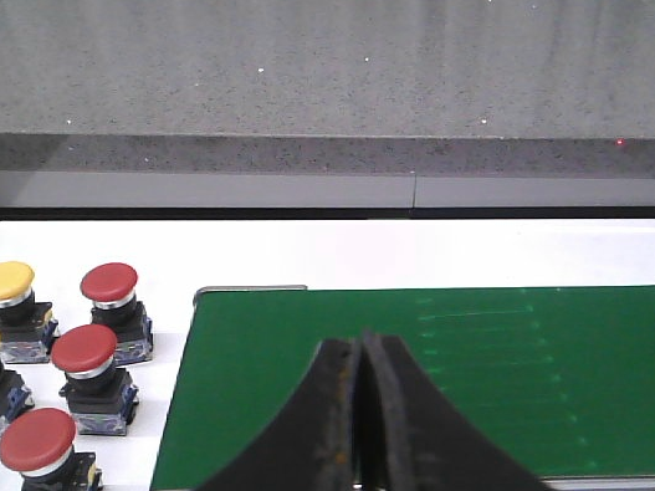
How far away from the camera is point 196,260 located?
57.6cm

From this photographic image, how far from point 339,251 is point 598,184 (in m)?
0.264

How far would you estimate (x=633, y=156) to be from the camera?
1.871 ft

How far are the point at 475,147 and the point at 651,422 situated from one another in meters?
0.300

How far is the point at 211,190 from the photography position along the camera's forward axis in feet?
2.013

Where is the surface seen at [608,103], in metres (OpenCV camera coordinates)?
(0.286, -0.144, 0.613)

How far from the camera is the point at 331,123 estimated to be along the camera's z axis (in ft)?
1.923

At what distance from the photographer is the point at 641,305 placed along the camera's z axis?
0.421 m

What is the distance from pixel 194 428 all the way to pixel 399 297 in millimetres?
163

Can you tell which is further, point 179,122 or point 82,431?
point 179,122

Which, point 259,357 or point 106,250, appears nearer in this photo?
point 259,357

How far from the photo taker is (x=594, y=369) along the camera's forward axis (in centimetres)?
37.6

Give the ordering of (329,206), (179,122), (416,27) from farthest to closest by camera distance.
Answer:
1. (416,27)
2. (329,206)
3. (179,122)

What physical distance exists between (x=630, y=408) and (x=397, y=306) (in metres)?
0.156

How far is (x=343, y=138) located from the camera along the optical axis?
567 mm

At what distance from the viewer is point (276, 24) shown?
809 mm

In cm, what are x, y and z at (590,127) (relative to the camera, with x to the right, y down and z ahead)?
(25.1, -11.3, 57.5)

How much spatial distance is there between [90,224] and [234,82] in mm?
208

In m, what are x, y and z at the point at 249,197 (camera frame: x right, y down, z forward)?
(-0.078, -0.049, 0.618)

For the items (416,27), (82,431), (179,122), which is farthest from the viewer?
(416,27)

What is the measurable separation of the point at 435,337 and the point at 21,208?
0.451 meters

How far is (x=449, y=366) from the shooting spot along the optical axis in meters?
0.382

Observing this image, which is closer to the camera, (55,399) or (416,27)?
(55,399)
